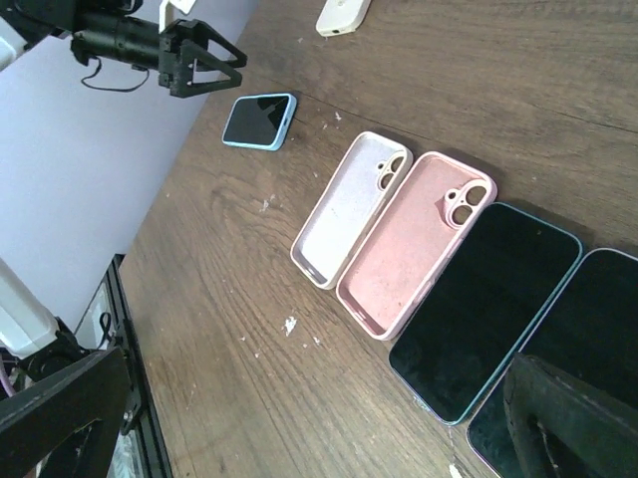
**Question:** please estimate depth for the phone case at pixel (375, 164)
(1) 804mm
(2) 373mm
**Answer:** (2) 373mm

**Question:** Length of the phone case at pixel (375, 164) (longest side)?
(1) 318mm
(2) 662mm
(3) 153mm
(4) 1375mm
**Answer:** (3) 153mm

